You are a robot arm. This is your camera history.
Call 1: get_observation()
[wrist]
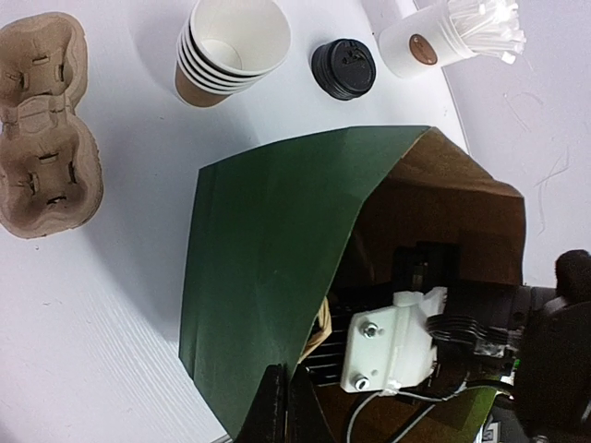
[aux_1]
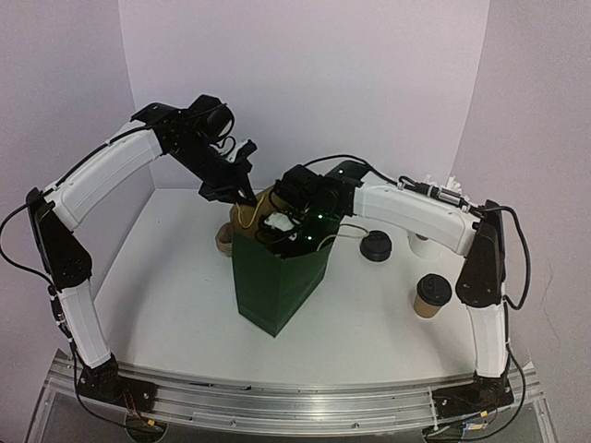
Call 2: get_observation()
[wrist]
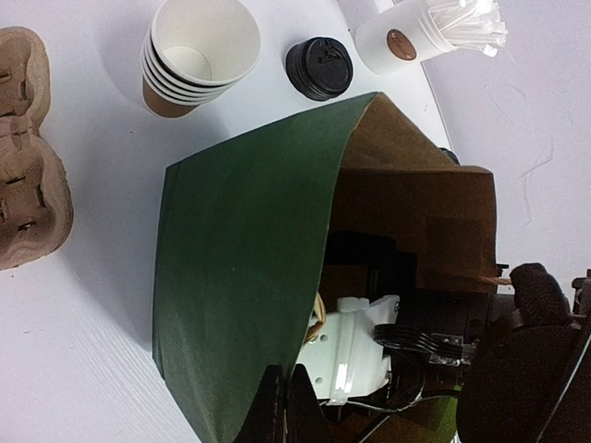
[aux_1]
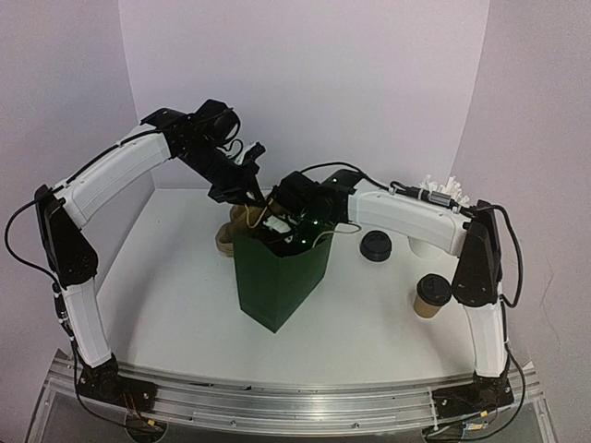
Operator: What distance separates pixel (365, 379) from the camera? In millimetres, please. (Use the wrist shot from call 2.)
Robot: around 144 mm
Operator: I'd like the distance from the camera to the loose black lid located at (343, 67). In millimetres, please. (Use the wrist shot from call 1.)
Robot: around 394 mm
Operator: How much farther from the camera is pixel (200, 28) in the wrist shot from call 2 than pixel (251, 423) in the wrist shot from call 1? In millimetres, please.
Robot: 185 mm
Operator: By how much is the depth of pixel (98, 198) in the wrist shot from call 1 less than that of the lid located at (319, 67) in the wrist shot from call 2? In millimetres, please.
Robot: 139 mm
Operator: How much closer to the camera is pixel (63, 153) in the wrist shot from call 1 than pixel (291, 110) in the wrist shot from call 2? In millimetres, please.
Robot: 152 mm
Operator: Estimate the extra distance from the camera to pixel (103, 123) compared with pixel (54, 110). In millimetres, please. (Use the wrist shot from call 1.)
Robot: around 78 mm
